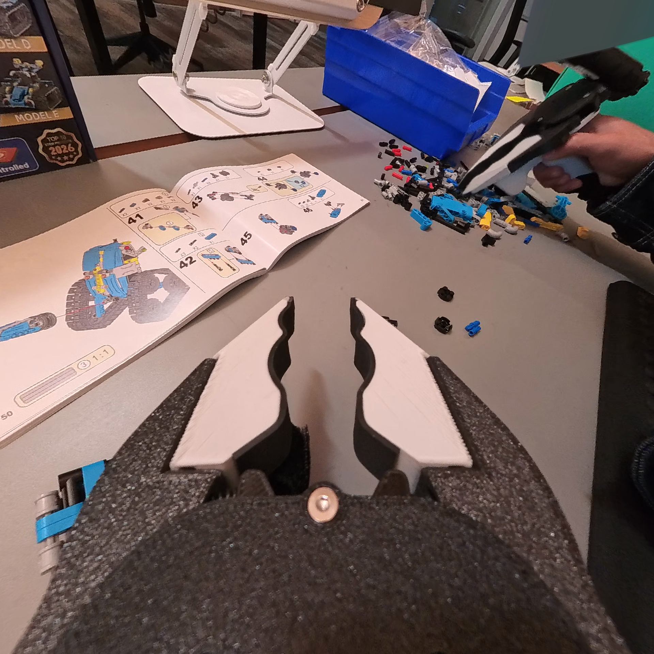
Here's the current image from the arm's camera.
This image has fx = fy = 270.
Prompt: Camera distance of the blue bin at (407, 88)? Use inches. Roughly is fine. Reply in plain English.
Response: Roughly 17 inches from the viewpoint.

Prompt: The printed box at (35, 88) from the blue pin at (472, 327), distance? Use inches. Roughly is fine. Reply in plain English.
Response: It comes to 16 inches.

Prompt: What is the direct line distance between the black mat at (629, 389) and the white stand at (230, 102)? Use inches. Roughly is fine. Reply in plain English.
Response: ~22 inches

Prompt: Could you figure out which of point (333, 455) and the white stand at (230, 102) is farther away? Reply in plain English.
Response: The white stand at (230, 102) is the more distant one.

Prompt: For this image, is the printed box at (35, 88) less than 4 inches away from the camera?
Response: Nope

